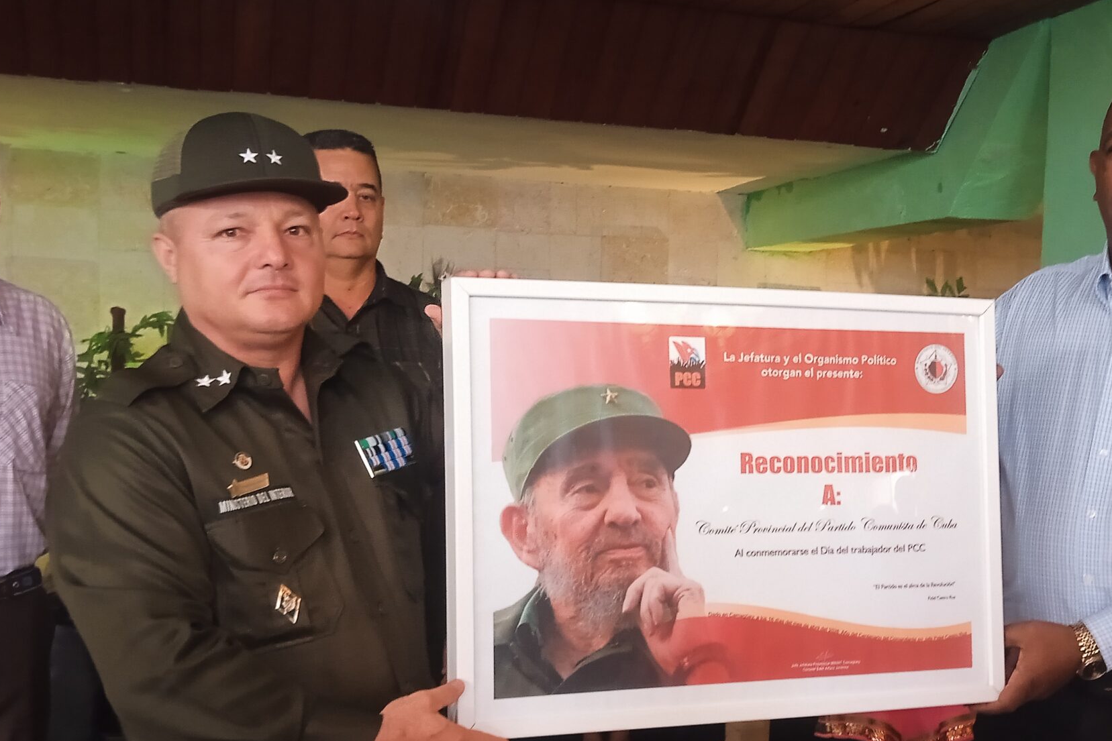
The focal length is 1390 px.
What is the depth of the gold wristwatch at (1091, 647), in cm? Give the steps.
Endpoints: (1074, 623), (1096, 680)
True size ≈ 7.5 cm
Apparent size = √((1096 − 1074)² + (680 − 623)²) = 61 px
Depth = focal length × true size ÷ apparent size = 1390 × 7.5 ÷ 61 = 170.9 cm
